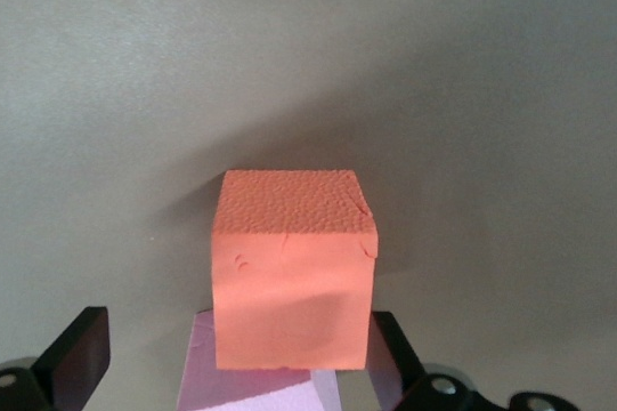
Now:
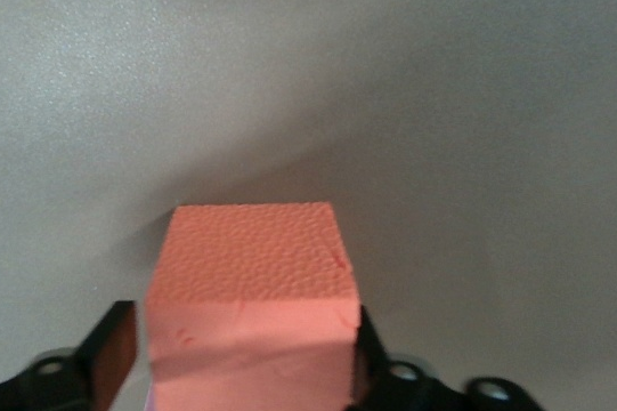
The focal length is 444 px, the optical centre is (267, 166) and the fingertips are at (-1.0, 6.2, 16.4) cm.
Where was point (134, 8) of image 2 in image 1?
[199, 6]
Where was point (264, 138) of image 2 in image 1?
[299, 115]
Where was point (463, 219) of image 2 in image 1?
[464, 190]
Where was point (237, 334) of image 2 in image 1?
[282, 259]
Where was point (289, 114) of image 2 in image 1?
[321, 95]
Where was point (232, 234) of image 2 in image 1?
[274, 190]
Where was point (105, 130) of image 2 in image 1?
[170, 105]
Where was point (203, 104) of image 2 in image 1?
[251, 85]
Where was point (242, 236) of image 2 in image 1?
[283, 192]
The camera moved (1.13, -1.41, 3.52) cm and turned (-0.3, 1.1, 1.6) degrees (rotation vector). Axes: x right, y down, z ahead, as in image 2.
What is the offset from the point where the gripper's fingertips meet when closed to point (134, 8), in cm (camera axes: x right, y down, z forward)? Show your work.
Same point in image 1: (199, 6)
Lens distortion: small
Corrected for the turn = (199, 6) rotated by (0.3, -1.1, -1.6) degrees = (186, 5)
Disparity in x = 186 - 134 = 52 px
Pixels from centre = 186 - 267 = -81 px
Depth = (focal length * move right - pixels from centre * move ahead) / disparity = (444 * 1.13 - (-81) * 3.52) / 52 = (501.72 - (-285.12)) / 52 = 786.84 / 52 = 15.1 cm
Right of the camera = (x - centre x) * depth / focal length = (134 - 267) * 15.1 / 444 = -4.5 cm
Down from the camera = (y - centre y) * depth / focal length = (8 - 166) * 15.1 / 444 = -5.4 cm
Offset = (right, down, depth) - fingertips = (-4.5, -5.4, 15.1) - (-1.0, 6.2, 16.4) = (-3.5, -11.6, -1.3) cm
Between the fingers? no
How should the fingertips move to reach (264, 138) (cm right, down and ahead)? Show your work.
Same point in image 1: (299, 115)
Lens distortion: small
Corrected for the turn = (299, 115) rotated by (0.3, -1.1, -1.6) degrees = (289, 112)
Disparity in y = 112 - 138 = -26 px
Pixels from centre = 112 - 166 = -54 px
Depth = (focal length * move down - pixels from centre * move ahead) / disparity = (444 * (-1.41) - (-54) * 3.52) / (-26) = (-626.04 - (-190.08)) / (-26) = -435.96 / (-26) = 16.8 cm
Right of the camera = (x - centre x) * depth / focal length = (264 - 267) * 16.8 / 444 = -0.1 cm
Down from the camera = (y - centre y) * depth / focal length = (138 - 166) * 16.8 / 444 = -1.1 cm
Offset = (right, down, depth) - fingertips = (-0.1, -1.1, 16.8) - (-1.0, 6.2, 16.4) = (0.9, -7.3, 0.4) cm
Between the fingers? no
